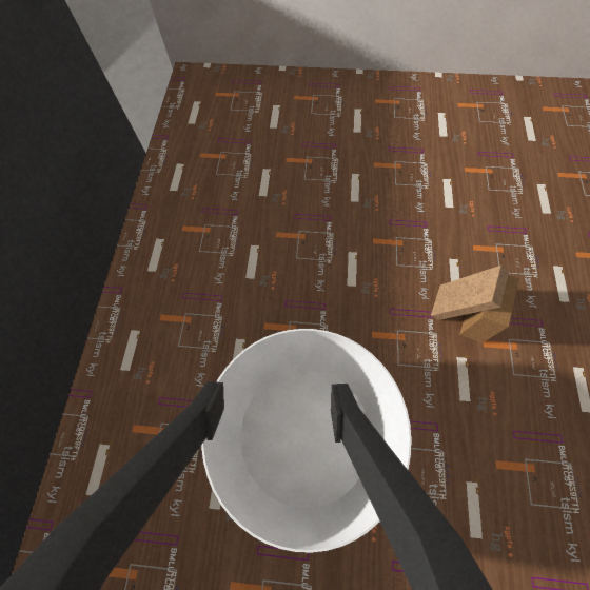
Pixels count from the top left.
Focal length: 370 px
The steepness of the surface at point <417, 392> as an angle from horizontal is 0 degrees.
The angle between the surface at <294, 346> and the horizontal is 84 degrees.
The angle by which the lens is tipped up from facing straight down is 23 degrees.
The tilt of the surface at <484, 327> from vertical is 0 degrees.
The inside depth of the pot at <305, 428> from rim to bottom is 12.2 centimetres.
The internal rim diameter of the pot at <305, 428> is 20.1 centimetres.
